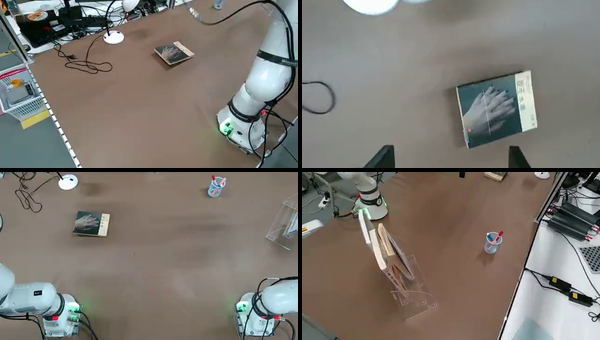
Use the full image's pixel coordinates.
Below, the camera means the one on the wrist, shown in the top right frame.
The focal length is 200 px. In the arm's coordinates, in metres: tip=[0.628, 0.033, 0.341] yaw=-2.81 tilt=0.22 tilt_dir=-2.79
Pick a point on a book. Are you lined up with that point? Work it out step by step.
Book: pixel (496, 109)
Going straight down, the gripper lands at: (432, 90)
Error right in the image: about 0.162 m
Error up in the image: about -0.055 m
Image right, in the arm's axes = (cos(yaw), sin(yaw)) = (cos(-2.81), sin(-2.81)) = (-0.946, -0.326)
Image up, in the arm's axes = (-sin(yaw), cos(yaw)) = (0.326, -0.946)
Move = error right * image right + error up * image up = 0.162 * (-0.946, -0.326) + (-0.055) * (0.326, -0.946) = (-0.171, -0.001) m
Goal = tip + move = (0.628, 0.033) + (-0.171, -0.001) = (0.457, 0.032) m
Distance to move = sqrt((-0.171)^2 + (-0.001)^2) = 0.171 m
Lined up (within 0.02 m)? 0.171 >= 0.02, so no
